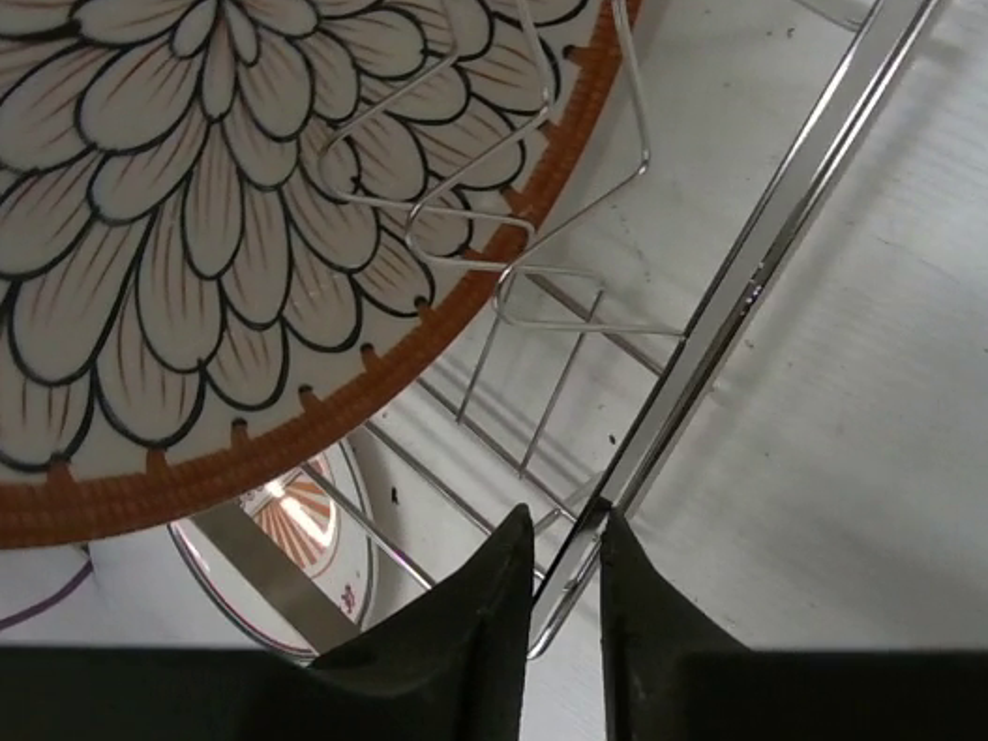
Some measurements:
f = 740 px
Figure out whether the plate at (210, 316) lies left or right of the hand.
left
How much reach is still needed along the approach axis to get level with the plate at (210, 316) (centimeters)? A rough figure will do. Just the number.
5
